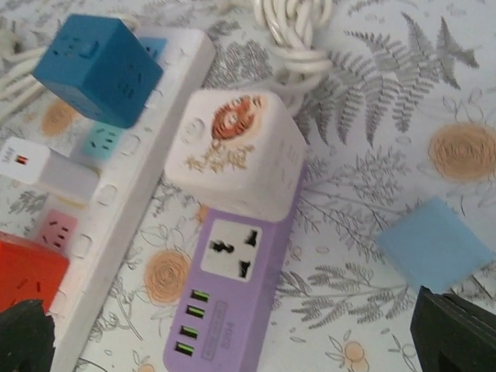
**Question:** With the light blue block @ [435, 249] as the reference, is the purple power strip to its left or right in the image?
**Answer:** Left.

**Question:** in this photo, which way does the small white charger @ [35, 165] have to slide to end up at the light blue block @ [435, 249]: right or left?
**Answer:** Right.

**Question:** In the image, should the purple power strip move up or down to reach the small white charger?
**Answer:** Up.

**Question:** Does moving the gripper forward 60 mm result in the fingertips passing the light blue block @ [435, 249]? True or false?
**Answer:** False.

